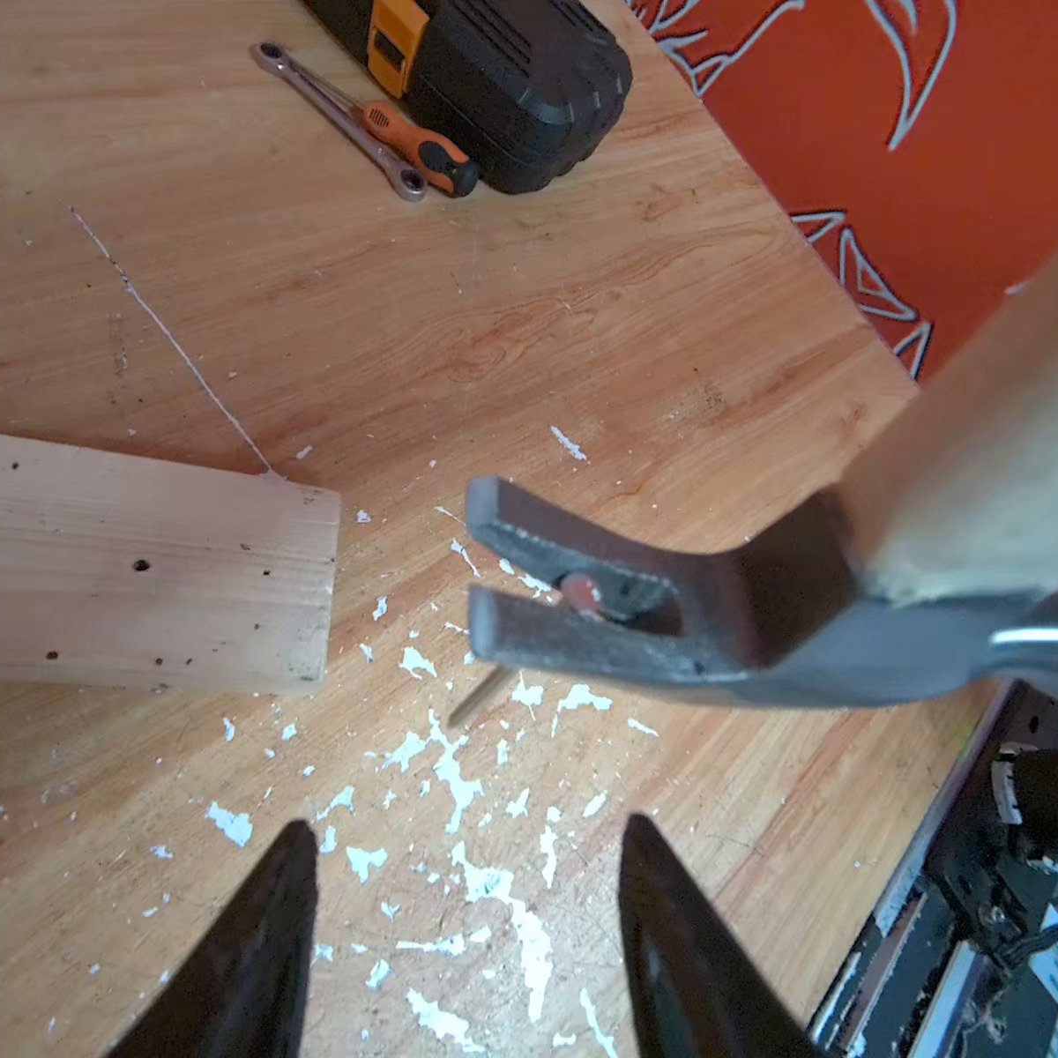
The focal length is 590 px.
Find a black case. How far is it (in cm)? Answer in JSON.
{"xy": [520, 68], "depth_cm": 38.2}
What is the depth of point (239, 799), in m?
0.238
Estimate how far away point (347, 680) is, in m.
0.270
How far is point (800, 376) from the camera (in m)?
0.489
